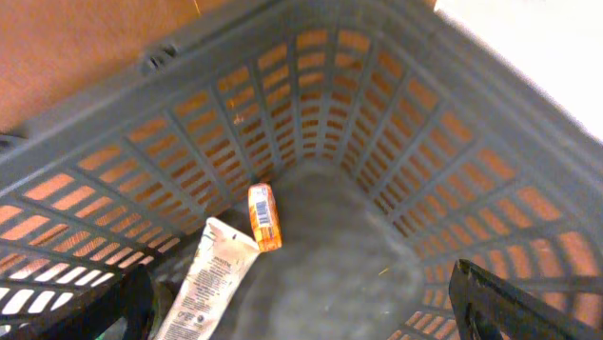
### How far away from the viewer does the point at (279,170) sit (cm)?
40.0 cm

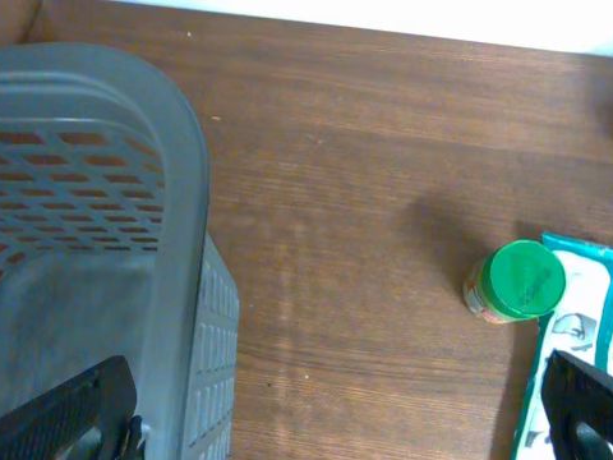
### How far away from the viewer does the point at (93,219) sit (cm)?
35.0 cm

